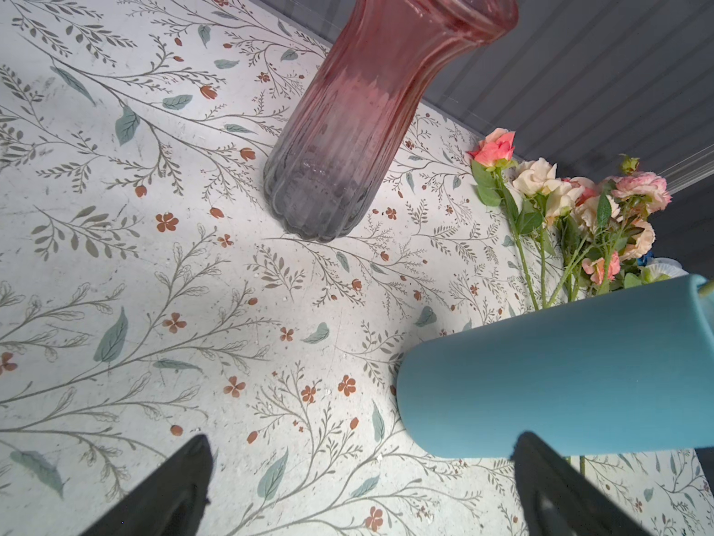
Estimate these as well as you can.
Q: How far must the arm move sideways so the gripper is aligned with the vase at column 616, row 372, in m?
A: right: 0.121 metres
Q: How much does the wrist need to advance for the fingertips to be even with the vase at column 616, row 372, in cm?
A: 4.8 centimetres
